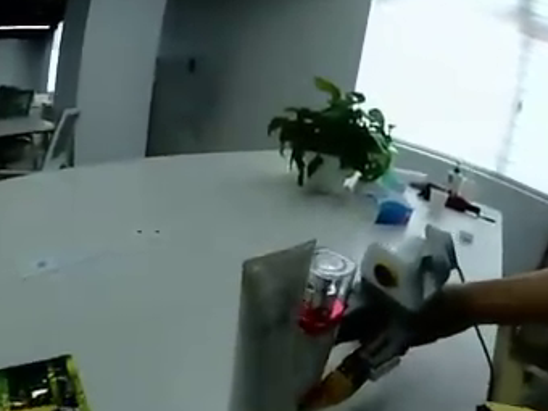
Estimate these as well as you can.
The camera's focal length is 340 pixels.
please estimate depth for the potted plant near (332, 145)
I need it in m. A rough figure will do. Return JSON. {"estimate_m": 1.00}
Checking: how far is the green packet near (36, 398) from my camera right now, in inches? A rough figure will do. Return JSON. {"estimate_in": 9}
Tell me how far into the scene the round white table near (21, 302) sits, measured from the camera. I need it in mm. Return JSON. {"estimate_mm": 344}
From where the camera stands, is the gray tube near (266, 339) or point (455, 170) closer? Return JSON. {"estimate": "gray tube near (266, 339)"}
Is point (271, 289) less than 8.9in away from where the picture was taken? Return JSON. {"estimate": true}
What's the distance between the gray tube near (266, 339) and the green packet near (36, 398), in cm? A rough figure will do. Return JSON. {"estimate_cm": 24}
